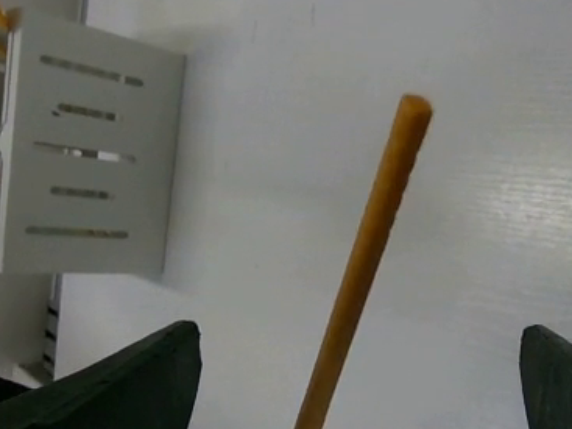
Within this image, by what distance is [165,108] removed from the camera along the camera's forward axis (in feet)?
1.77

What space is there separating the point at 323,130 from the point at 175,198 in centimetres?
18.5

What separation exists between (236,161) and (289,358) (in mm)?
156

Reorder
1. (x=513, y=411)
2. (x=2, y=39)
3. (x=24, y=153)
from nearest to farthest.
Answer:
1. (x=513, y=411)
2. (x=24, y=153)
3. (x=2, y=39)

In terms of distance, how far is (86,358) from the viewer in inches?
26.08

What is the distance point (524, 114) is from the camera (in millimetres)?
294

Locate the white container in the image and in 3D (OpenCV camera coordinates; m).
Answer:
(74, 155), at (-0.158, -0.044, 0.496)

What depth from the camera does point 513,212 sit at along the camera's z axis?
29.4 centimetres

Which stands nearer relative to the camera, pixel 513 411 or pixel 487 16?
pixel 513 411

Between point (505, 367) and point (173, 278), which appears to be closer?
point (505, 367)

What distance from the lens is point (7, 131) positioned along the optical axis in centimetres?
47.2

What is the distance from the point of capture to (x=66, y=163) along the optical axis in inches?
19.37

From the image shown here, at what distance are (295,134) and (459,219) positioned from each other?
149mm

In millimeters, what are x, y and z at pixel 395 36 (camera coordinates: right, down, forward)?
(65, -105, 365)

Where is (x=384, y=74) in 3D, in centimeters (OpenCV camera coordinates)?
(6.0, -8.4, 37.0)

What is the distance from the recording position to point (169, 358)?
0.431ft

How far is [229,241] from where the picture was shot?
1.568 feet

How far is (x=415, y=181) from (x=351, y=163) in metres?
0.05
